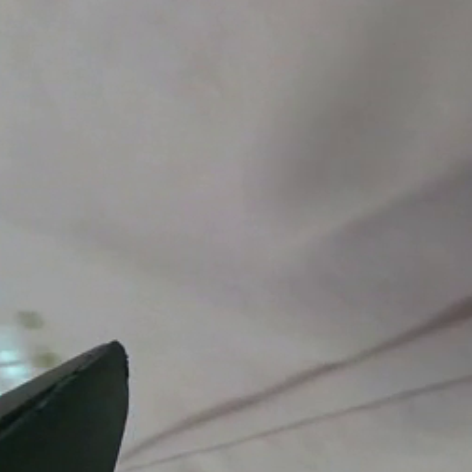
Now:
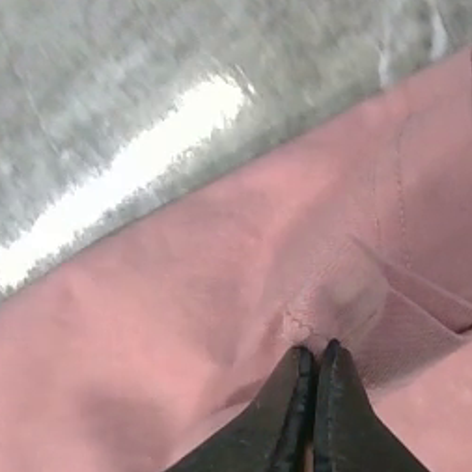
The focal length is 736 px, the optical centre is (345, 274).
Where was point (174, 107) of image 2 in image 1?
out of view
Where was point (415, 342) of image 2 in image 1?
moved
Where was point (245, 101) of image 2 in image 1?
out of view
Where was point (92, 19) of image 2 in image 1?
out of view
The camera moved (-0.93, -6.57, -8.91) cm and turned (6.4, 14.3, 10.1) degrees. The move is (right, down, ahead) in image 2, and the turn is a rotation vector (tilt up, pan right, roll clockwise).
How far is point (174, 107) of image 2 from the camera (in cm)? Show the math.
In image 1: out of view, so can't triangulate
Depth by eye ≈ 21.3 cm
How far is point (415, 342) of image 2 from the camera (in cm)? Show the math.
In image 1: it moved, so can't triangulate
Depth by eye ≈ 17.5 cm
